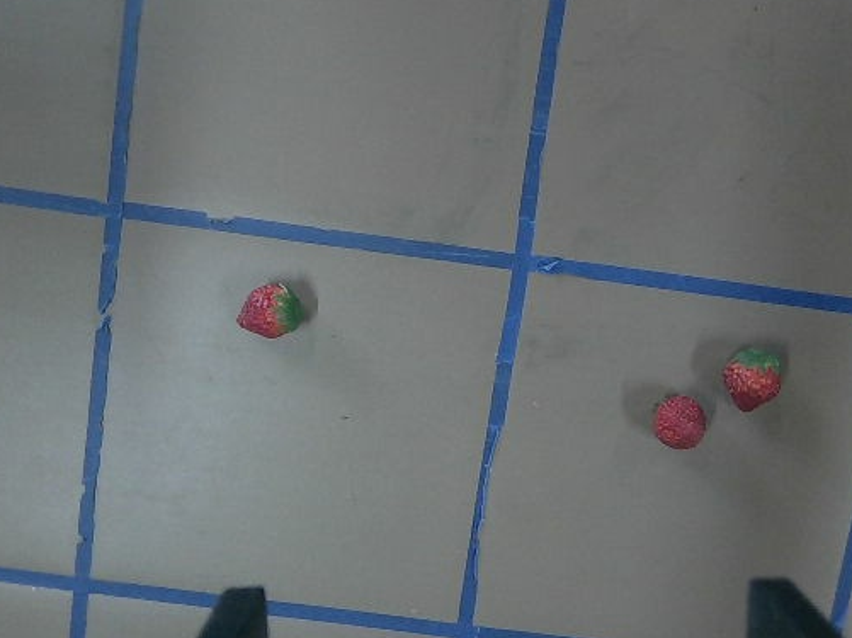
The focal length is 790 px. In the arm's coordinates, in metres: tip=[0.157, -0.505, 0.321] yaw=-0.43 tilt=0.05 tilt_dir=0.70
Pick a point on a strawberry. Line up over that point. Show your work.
Strawberry: pixel (752, 373)
Spot straight below the gripper: (458, 379)
Error right in the image ≈ 0.169 m
Error up in the image ≈ 0.004 m
Image right, in the arm's axes = (cos(yaw), sin(yaw)) = (cos(-0.43), sin(-0.43)) = (0.909, -0.417)
Image up, in the arm's axes = (-sin(yaw), cos(yaw)) = (0.417, 0.909)
Move = error right · image right + error up · image up = 0.169 · (0.909, -0.417) + 0.004 · (0.417, 0.909) = (0.155, -0.067) m
New position = tip + move = (0.157, -0.505) + (0.155, -0.067) = (0.312, -0.572) m
Length of the move = √(0.155² + (-0.067)²) = 0.169 m
Lined up already (within 0.02 m)? 0.169 ≥ 0.02, so no
